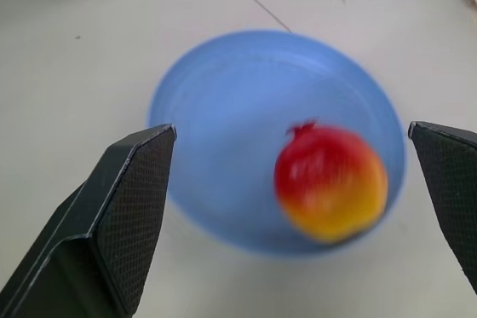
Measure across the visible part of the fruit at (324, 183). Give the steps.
Real span ≈ 6.8 cm
Edges: (275, 173), (387, 196)
Span in the image = √((387 - 275)² + (196 - 173)²) = 114 px
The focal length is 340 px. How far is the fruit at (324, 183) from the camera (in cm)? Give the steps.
Distance from the camera = focal length × real span / span in the image = 340 × 6.8 / 114 = 20.3 cm
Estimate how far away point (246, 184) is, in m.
0.235
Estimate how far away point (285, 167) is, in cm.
19.5
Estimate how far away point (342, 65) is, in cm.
31.0
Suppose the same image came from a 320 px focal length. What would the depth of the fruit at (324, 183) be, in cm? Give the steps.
Distance from the camera = focal length × real span / span in the image = 320 × 6.8 / 114 = 19.1 cm
